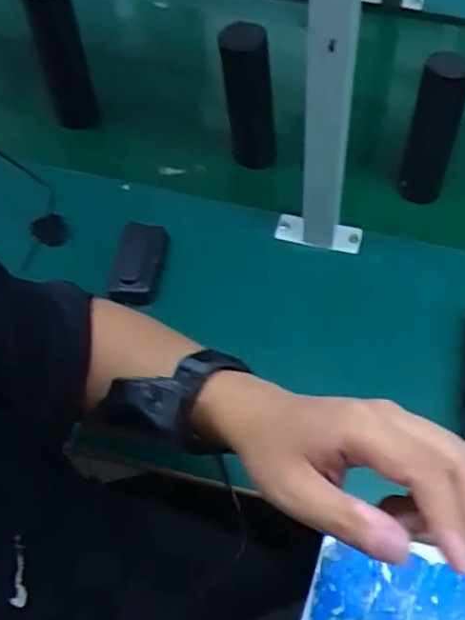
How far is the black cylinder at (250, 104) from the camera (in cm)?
69.1
